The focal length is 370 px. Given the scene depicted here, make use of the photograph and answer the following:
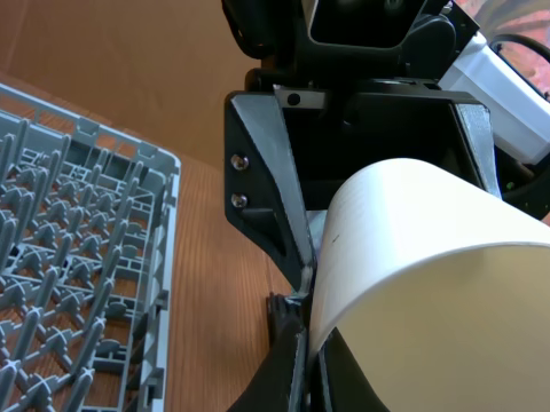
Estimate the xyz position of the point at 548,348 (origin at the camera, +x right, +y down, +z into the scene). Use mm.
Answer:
(77, 41, 98)

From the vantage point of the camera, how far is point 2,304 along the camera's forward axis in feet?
1.360

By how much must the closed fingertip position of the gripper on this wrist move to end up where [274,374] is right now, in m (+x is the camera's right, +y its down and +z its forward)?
(-0.008, -0.004, -0.029)

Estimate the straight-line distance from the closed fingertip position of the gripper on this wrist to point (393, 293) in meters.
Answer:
0.049

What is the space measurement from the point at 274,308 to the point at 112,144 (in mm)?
380

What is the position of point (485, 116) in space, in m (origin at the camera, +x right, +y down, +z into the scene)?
(0.101, -0.043, 0.169)

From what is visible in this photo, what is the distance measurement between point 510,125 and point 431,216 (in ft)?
1.013

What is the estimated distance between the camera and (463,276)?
4.80 inches

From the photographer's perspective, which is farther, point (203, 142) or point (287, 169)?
point (203, 142)

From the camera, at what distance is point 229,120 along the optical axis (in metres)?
0.156

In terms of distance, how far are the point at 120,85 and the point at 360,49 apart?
761mm

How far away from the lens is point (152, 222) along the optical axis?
613mm

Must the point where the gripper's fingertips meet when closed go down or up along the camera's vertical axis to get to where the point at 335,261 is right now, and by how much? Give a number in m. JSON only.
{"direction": "up", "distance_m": 0.020}

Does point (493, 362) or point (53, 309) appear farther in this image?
point (53, 309)

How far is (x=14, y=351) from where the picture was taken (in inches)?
14.46

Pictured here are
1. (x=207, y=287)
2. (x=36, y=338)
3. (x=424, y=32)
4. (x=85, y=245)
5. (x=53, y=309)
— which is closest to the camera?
(x=424, y=32)

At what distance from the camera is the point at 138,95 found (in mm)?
828

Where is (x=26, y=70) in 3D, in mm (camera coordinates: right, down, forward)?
(-484, -266, 774)

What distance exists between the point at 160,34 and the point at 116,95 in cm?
16.0

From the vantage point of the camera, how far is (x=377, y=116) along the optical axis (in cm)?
17.5

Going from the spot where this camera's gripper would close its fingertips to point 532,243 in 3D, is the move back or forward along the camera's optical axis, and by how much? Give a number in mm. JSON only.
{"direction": "back", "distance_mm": 27}

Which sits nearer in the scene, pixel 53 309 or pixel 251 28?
pixel 251 28

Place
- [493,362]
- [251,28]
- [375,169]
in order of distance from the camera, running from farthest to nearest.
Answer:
[251,28] → [375,169] → [493,362]

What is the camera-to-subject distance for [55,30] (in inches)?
29.48

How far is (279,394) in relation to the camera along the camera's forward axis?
0.060 metres

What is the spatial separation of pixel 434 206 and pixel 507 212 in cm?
1.7

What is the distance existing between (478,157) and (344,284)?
0.364ft
